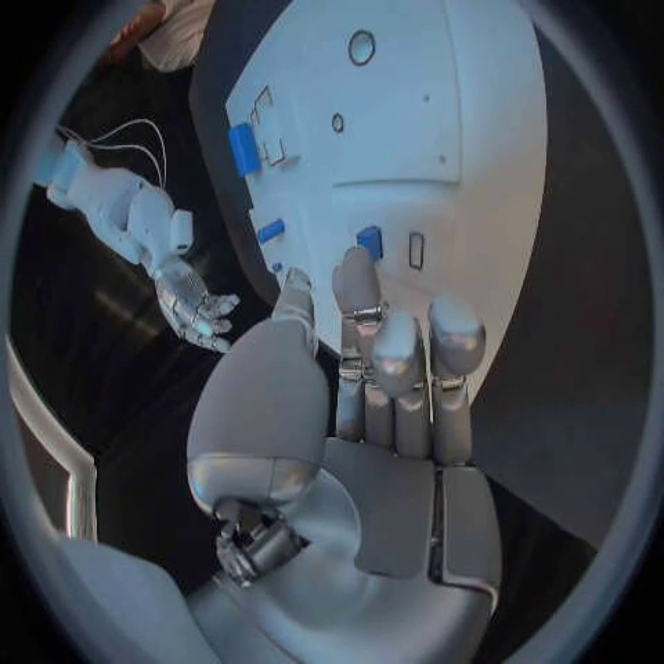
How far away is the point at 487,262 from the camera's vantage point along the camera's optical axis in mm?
96

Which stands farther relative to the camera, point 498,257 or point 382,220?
point 382,220

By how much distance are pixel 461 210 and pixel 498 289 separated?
49 mm

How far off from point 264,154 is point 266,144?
2.7 centimetres

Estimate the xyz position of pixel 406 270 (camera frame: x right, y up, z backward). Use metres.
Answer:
(0.057, 0.041, -0.144)

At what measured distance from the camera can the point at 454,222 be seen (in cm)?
10.0

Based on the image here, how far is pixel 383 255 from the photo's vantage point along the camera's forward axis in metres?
0.15

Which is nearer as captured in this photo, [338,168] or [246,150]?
[338,168]

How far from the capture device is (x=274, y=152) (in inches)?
6.27

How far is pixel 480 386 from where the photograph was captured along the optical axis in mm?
143

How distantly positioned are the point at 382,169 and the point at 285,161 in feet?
0.36

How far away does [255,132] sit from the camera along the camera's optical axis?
0.18m

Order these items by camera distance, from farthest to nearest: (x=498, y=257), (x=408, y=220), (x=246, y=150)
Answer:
1. (x=246, y=150)
2. (x=408, y=220)
3. (x=498, y=257)

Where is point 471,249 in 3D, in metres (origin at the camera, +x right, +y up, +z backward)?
(0.089, 0.044, -0.101)

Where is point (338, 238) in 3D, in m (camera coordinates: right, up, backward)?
(0.003, 0.078, -0.184)

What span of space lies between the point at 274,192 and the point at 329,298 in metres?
0.14

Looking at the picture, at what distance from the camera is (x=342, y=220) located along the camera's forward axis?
0.551 feet

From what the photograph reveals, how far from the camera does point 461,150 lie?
0.07 metres

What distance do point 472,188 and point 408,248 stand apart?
59 millimetres

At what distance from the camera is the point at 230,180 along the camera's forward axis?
0.30 m

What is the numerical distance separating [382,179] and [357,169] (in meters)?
0.02

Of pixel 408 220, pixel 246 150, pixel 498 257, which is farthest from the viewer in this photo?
pixel 246 150
